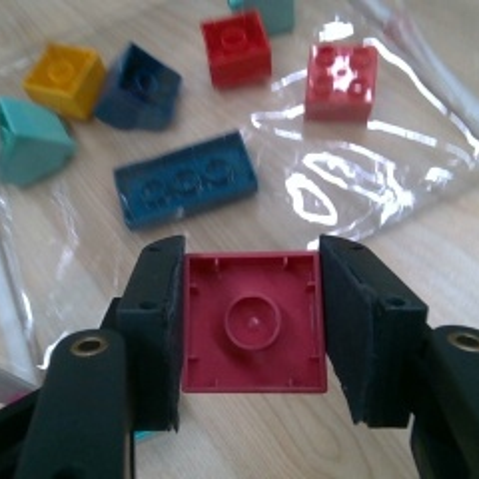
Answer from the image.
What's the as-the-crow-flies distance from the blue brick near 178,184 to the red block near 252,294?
0.120 metres.
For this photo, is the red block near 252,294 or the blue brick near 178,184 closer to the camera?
The red block.
